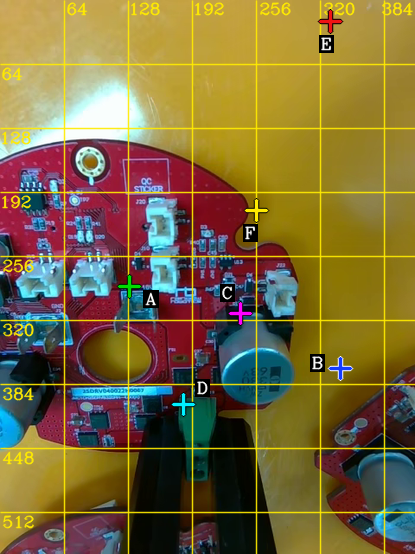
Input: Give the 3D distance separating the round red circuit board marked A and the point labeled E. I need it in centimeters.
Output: 7.6 centimeters
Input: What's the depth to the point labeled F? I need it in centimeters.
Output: 8.6 centimeters
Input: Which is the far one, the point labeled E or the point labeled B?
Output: the point labeled B
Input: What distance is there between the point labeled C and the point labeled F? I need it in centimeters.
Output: 2.6 centimeters
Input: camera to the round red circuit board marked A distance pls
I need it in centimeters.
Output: 8.5 centimeters
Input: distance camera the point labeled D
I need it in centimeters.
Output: 9.4 centimeters
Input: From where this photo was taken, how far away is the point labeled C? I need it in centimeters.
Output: 8.4 centimeters
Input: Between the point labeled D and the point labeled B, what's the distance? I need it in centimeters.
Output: 4.6 centimeters
